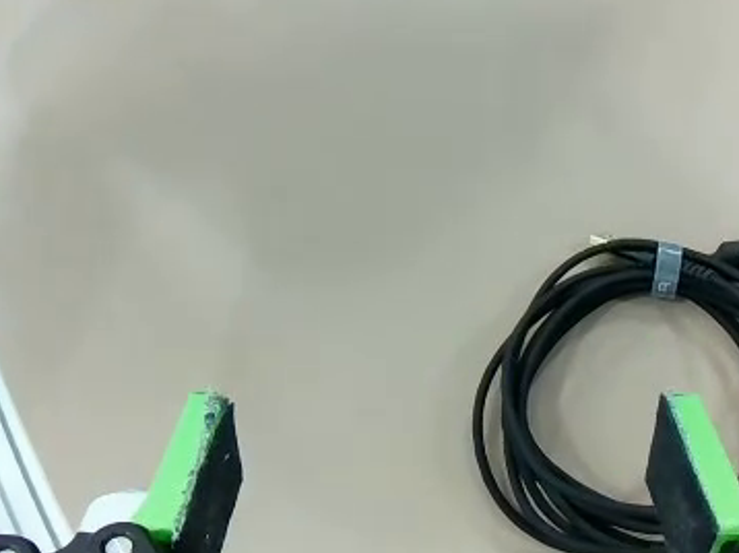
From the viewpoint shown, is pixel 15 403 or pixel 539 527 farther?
pixel 15 403

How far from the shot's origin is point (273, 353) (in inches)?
13.96

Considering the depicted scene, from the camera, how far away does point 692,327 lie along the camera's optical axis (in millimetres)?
304

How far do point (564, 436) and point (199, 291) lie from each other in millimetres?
195

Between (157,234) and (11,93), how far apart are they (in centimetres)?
19.7

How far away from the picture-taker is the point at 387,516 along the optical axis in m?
0.31

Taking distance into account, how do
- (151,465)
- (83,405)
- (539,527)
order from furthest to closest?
(83,405) > (151,465) > (539,527)

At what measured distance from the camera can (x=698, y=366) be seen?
297 mm

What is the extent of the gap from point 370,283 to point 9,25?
387mm

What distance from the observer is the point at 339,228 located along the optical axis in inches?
14.57

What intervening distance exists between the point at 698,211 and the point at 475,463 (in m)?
0.15

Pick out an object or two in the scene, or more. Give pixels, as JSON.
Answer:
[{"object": "thicker coil", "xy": [647, 395]}]

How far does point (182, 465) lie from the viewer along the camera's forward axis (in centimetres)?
11.6

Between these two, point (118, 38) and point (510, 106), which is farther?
point (118, 38)

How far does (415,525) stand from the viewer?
12.09 inches

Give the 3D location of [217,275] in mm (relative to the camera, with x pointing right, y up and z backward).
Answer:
(-78, 0, -379)

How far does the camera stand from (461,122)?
0.37 metres

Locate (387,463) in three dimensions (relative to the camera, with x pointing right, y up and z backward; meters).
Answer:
(0.007, -0.082, -0.320)
